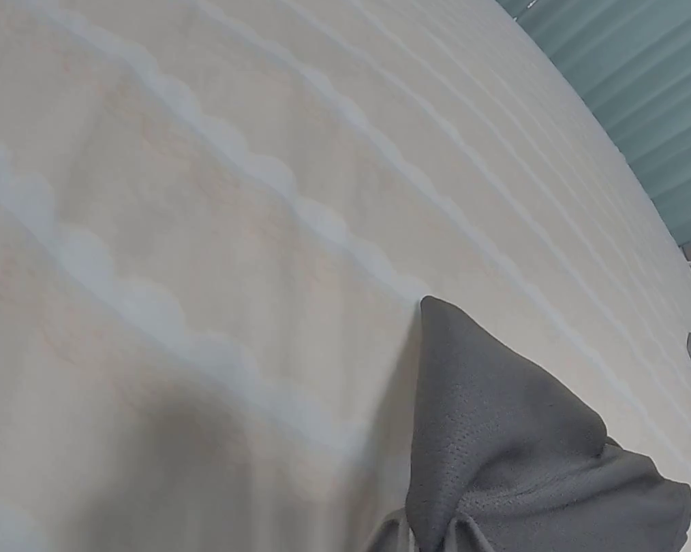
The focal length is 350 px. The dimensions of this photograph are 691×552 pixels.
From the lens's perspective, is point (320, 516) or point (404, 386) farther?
point (404, 386)

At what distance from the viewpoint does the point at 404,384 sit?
0.464 feet

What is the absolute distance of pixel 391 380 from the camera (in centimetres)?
13.9

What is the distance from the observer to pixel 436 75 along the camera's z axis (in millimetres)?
304

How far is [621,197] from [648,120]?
37.81 inches

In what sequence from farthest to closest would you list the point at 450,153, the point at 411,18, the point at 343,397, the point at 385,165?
1. the point at 411,18
2. the point at 450,153
3. the point at 385,165
4. the point at 343,397

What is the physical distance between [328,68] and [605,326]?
316 mm

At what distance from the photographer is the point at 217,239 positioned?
13.4cm

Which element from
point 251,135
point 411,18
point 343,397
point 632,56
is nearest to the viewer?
point 343,397

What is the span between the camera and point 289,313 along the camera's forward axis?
13.4 cm

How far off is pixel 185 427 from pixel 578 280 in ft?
1.041

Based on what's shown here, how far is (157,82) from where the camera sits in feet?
0.492

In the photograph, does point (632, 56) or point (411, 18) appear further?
point (632, 56)

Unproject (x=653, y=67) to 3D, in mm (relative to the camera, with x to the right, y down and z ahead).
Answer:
(1108, -884, 952)

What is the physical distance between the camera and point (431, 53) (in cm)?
32.7

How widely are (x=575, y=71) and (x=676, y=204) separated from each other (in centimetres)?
78.5

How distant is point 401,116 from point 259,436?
0.215 m

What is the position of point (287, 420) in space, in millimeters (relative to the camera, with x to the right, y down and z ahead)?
(-21, 48, 114)

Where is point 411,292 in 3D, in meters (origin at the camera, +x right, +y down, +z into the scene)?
(0.031, 0.007, 0.167)

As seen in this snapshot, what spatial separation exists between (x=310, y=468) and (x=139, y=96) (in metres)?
0.165

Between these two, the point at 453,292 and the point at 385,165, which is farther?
the point at 385,165

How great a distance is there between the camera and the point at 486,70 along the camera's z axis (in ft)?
1.329

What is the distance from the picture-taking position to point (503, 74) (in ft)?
1.473
